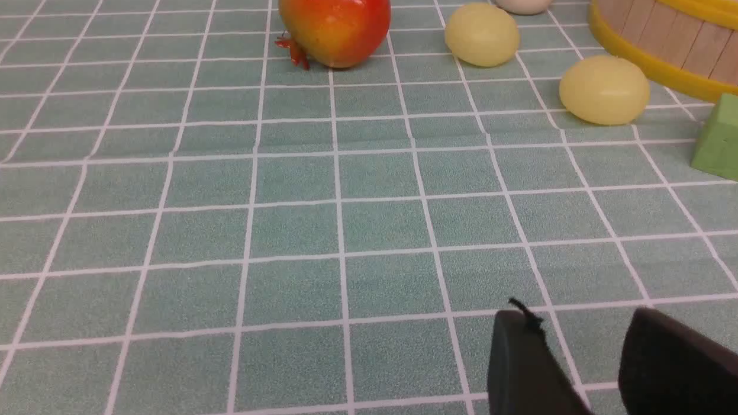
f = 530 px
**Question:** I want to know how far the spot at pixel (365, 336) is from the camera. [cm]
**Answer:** About 23.3 cm from the camera.

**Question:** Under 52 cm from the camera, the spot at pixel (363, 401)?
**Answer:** yes

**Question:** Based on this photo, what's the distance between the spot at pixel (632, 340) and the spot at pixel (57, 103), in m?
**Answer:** roughly 0.369 m

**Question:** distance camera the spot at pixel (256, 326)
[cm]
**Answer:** Looks like 23.6 cm.

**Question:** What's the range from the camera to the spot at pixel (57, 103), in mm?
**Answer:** 354 mm.

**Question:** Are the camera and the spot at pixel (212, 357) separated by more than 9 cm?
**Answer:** yes

